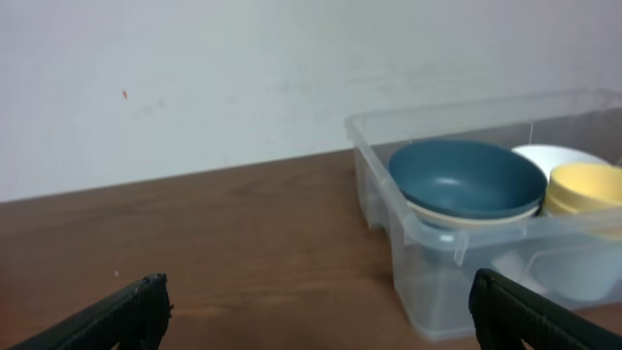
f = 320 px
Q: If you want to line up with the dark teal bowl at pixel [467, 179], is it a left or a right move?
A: right
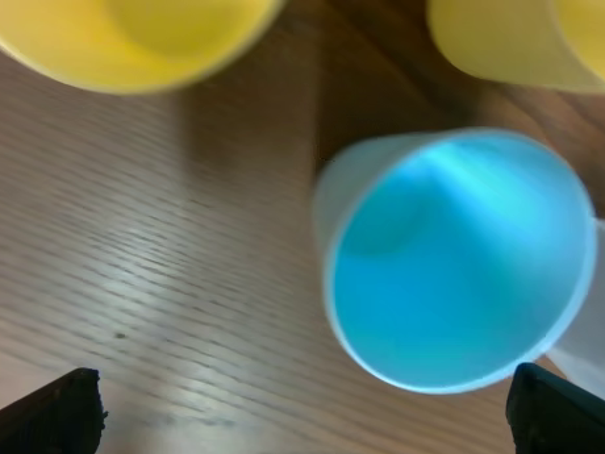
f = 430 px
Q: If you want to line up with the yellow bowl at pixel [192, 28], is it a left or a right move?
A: left
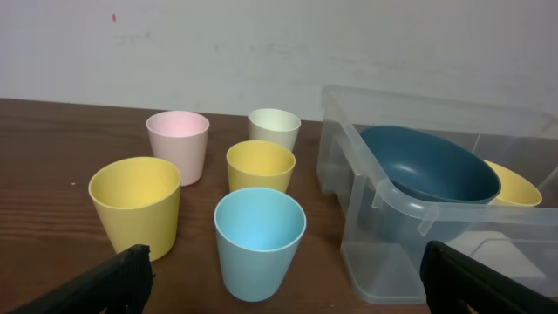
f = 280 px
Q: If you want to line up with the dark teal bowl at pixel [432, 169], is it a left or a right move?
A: right
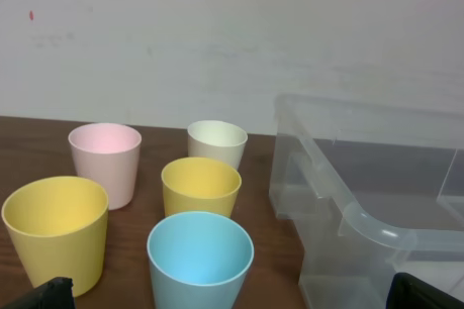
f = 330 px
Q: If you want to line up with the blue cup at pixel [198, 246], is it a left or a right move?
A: left
